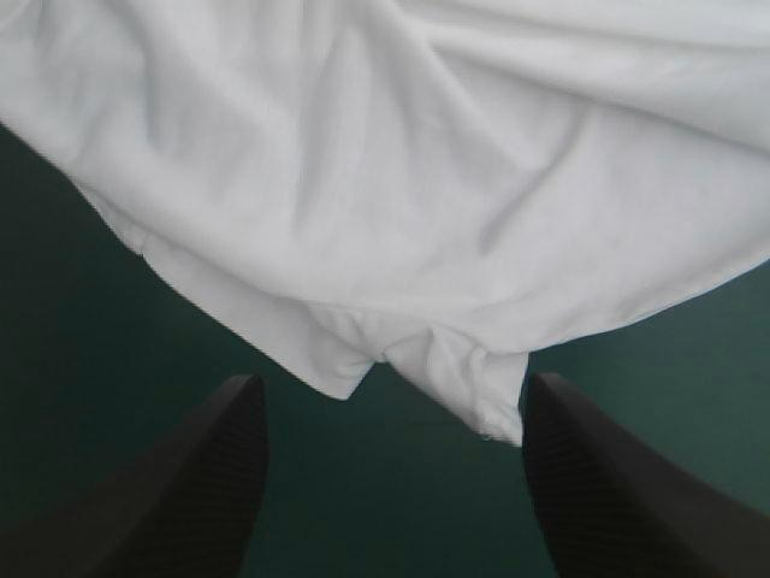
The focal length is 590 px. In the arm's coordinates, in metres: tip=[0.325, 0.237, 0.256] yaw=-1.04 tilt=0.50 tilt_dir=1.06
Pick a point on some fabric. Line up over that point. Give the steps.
Fabric: pixel (442, 189)
Where the gripper would land: (474, 353)
Gap right in the image ~ -0.017 m
Gap up in the image ~ 0.076 m
Image right, in the arm's axes = (cos(yaw), sin(yaw)) = (cos(-1.04), sin(-1.04)) = (0.506, -0.862)
Image up, in the arm's axes = (-sin(yaw), cos(yaw)) = (0.862, 0.506)
Move = gap right * image right + gap up * image up = -0.017 * (0.506, -0.862) + 0.076 * (0.862, 0.506) = (0.057, 0.053) m
Target = tip + move = (0.325, 0.237) + (0.057, 0.053) = (0.382, 0.290) m
Length of the move = sqrt(0.057**2 + 0.053**2) = 0.078 m
Lined up before moving (within 0.02 m)? 0.078 >= 0.02, so no
